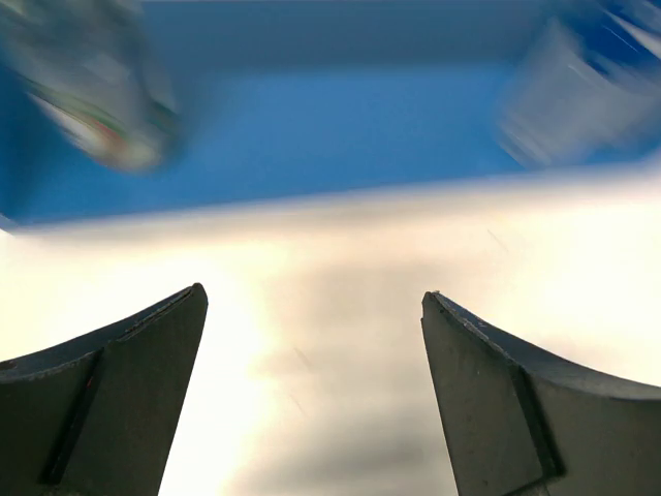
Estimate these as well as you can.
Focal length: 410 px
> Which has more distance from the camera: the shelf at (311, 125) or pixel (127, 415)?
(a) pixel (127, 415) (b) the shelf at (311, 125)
b
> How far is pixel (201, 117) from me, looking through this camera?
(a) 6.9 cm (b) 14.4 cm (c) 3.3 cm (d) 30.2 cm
d
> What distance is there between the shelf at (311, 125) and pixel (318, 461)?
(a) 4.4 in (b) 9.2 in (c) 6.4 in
b
